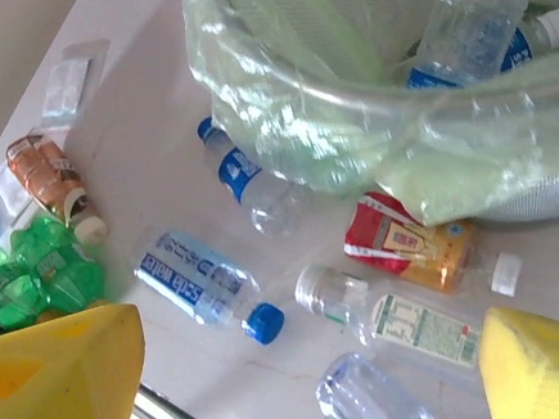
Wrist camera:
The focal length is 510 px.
Question: Width of the blue-lettered bottle at x=180, y=266 please. Use inches.
Answer: roughly 2.3 inches

Question: Is the blue-lettered bottle at x=180, y=266 or is the green bottle at x=0, y=284 the farther one from the camera?
Answer: the green bottle

